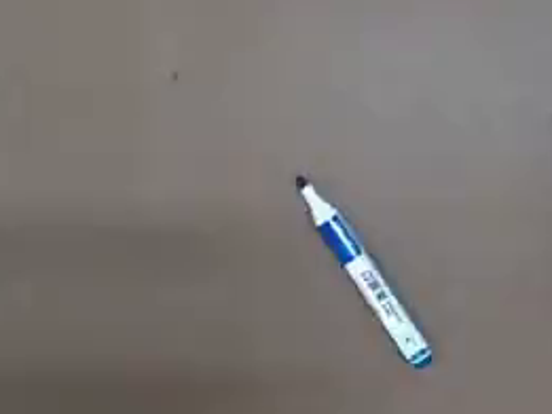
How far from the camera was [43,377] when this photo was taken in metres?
0.51

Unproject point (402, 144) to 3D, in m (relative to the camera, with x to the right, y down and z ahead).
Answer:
(0.076, -0.036, 0.490)

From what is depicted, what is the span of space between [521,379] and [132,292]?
0.25 meters

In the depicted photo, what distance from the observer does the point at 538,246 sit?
49.0 centimetres

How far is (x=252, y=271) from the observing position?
497mm

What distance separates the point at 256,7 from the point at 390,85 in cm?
8.7

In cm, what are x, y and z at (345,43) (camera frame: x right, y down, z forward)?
(4.1, -9.3, 48.8)

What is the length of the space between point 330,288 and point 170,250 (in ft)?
0.32

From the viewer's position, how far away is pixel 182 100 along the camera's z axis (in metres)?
0.49

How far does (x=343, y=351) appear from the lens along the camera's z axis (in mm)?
498

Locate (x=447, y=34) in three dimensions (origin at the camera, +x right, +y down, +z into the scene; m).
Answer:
(0.100, -0.099, 0.485)

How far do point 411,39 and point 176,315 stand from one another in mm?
214

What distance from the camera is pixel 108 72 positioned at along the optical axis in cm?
49.3

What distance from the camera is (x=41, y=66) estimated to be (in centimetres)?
49.4

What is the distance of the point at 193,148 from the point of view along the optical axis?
1.621 feet

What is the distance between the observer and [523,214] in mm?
490

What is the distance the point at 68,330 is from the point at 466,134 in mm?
265

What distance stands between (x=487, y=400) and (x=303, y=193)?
174 mm
